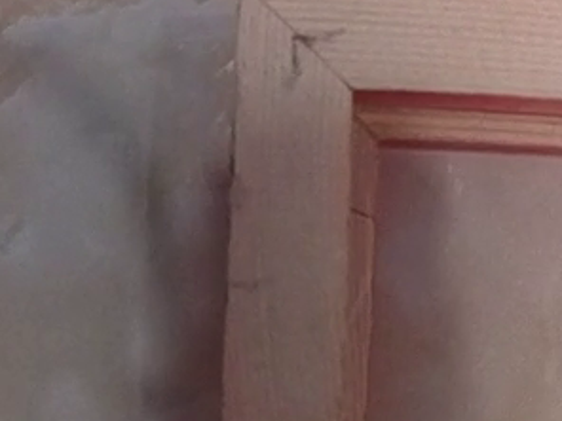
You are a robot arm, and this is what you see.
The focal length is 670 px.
Q1. What's the distance between the spot at pixel <16, 19> and the spot at pixel <27, 222>? Give it in centimetres. Number only.
A1. 3.5

Q2. depth from camera for the spot at pixel <412, 55>
Give it in centimetres. Number only.
A2. 7.9

Q3. When you look at this picture and think about how far things are from the camera, which would you say is nearer, the spot at pixel <411, 344> or the spot at pixel <302, 10>?
A3. spot at pixel <302, 10>

